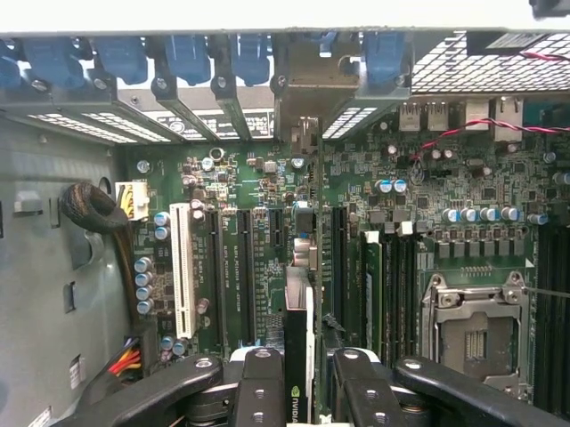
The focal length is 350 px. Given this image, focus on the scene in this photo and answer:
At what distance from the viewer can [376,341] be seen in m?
0.230

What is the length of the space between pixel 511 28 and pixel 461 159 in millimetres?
163

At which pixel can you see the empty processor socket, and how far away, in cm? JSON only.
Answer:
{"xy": [476, 334], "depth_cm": 24.0}

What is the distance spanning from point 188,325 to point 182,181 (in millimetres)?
92

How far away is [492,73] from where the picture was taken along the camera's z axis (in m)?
0.162

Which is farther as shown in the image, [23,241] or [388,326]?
[388,326]

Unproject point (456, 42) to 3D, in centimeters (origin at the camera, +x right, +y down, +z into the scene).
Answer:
(6.2, -6.3, 12.4)

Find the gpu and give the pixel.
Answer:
(299, 347)

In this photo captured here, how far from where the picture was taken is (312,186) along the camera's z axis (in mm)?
226

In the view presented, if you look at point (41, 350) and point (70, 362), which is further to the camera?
point (70, 362)

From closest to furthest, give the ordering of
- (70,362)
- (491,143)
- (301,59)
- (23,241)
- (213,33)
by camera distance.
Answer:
(213,33)
(301,59)
(23,241)
(70,362)
(491,143)

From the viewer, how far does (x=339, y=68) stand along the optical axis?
117mm

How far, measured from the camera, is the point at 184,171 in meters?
0.228

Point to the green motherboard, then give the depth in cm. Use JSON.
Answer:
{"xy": [463, 178], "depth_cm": 23.3}

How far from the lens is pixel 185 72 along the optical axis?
0.109m

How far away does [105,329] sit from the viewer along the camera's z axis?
8.08 inches

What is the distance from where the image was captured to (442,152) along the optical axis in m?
0.223

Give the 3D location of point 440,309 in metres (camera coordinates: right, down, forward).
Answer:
(0.106, 0.062, 0.236)

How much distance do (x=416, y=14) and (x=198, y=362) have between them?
105 mm

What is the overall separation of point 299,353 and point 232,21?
3.96 inches
